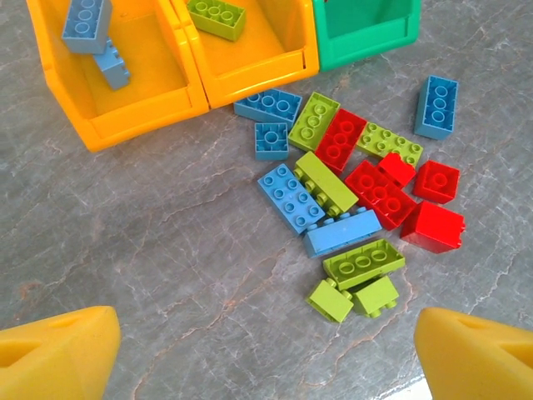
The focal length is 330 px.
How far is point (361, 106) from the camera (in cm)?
36.1
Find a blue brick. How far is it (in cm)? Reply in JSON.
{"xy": [287, 198], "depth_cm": 30.4}
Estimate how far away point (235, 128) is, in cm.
34.6
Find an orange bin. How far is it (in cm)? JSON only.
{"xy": [126, 125], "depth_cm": 30.2}
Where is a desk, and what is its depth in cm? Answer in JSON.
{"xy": [167, 266], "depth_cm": 29.9}
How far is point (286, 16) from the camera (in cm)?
34.1
